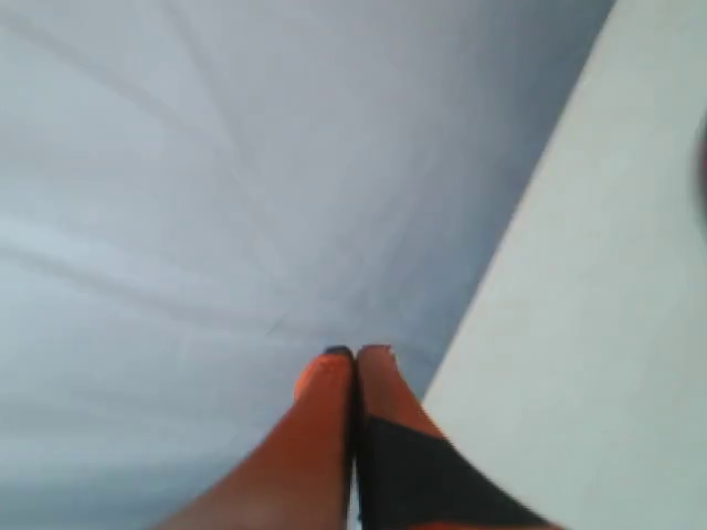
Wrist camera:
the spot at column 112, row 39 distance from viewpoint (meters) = 0.415
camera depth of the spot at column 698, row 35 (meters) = 0.402
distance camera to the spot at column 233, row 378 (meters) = 0.558
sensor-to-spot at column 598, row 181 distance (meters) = 0.416
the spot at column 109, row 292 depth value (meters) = 0.473
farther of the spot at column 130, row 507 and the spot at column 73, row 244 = spot at column 130, row 507
